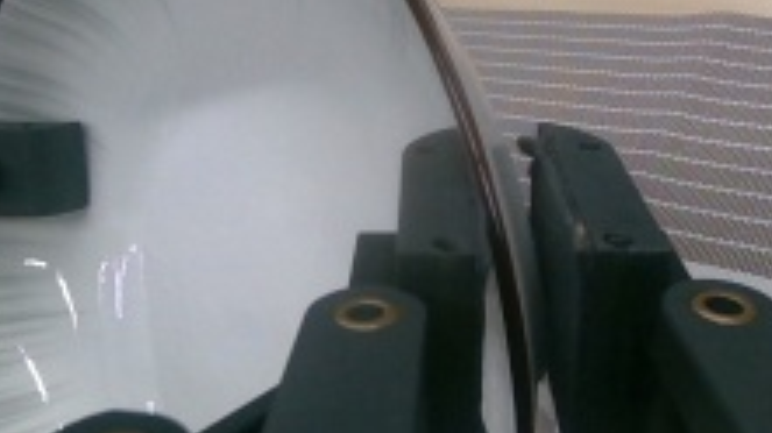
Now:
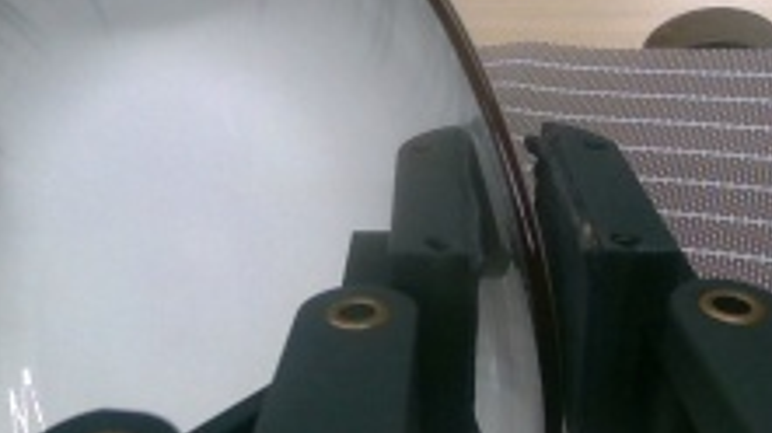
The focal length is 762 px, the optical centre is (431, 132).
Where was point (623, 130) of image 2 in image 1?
out of view
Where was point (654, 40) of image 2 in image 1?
out of view
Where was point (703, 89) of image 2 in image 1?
out of view
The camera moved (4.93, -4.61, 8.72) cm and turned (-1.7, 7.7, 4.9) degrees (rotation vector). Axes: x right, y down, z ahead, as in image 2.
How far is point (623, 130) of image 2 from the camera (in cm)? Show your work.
Same point in image 1: out of view, so can't triangulate
Estimated depth ≈ 26.8 cm
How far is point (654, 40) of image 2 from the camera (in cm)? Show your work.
Same point in image 1: out of view, so can't triangulate
Estimated depth ≈ 29.7 cm
